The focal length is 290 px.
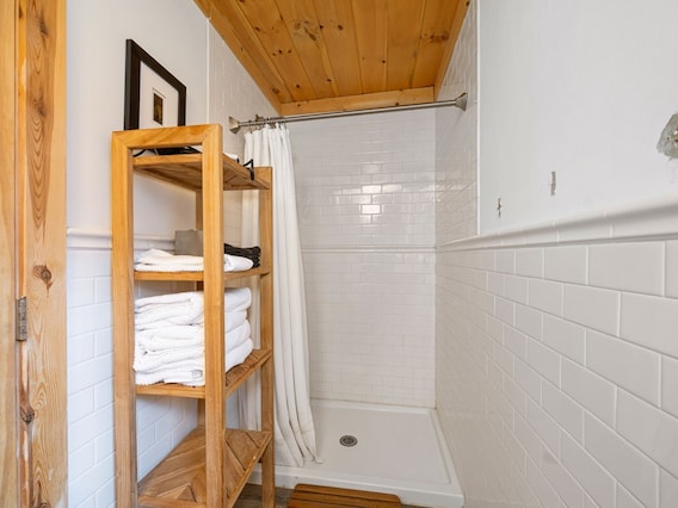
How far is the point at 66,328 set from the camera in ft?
2.19

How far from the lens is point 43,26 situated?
2.00ft

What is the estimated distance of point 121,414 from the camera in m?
0.78

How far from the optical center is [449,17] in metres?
1.33

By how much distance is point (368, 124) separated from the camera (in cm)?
201

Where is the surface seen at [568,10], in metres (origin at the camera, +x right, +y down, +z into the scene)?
(0.44, -0.46, 0.55)

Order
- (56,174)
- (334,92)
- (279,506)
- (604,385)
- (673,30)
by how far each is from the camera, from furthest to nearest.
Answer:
1. (334,92)
2. (279,506)
3. (56,174)
4. (604,385)
5. (673,30)

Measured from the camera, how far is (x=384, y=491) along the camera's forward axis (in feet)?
4.25

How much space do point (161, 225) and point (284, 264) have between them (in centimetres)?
58

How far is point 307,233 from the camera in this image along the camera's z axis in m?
2.10

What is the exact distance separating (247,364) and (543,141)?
107cm

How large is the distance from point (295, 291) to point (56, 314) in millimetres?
903

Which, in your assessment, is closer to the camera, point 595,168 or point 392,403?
point 595,168

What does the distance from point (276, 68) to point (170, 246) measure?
128cm

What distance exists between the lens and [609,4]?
0.45m

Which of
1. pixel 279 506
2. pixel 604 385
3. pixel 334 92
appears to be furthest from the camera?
pixel 334 92

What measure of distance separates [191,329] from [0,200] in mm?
476

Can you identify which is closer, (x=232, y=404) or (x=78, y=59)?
(x=78, y=59)

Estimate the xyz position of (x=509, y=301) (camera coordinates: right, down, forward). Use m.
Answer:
(0.46, 0.13, 0.78)

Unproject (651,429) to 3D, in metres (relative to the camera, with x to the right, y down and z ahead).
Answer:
(0.41, 0.23, 0.37)

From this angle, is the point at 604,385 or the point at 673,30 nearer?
the point at 673,30

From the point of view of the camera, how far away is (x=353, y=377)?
6.72ft

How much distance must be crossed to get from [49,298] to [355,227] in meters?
1.62
